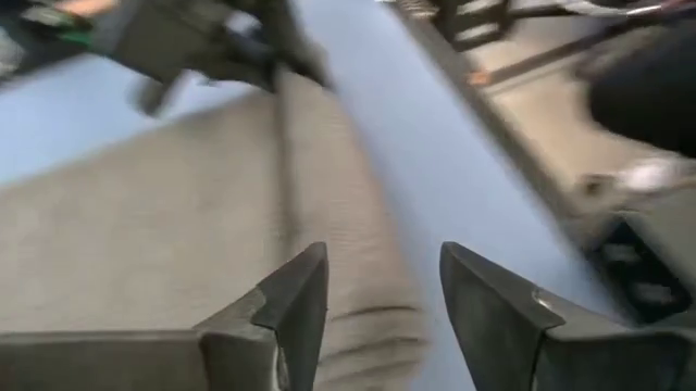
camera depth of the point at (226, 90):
31.1 centimeters
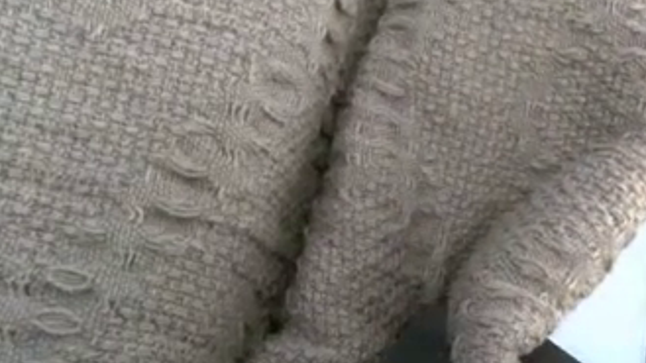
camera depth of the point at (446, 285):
10.7 centimeters
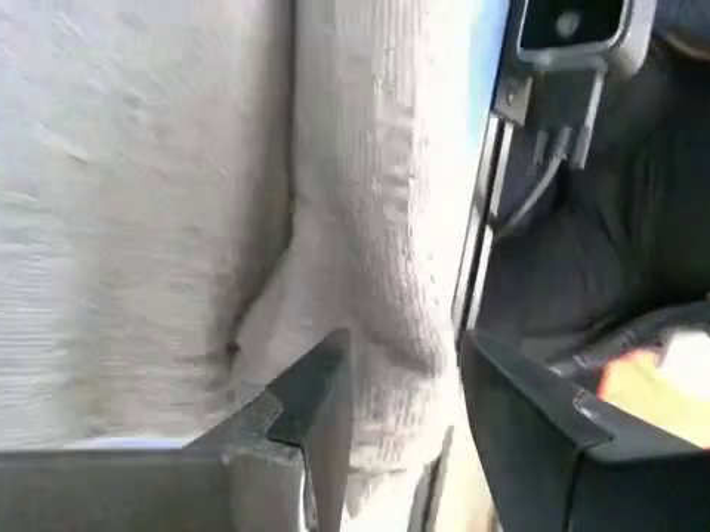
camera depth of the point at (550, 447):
6.5 centimeters
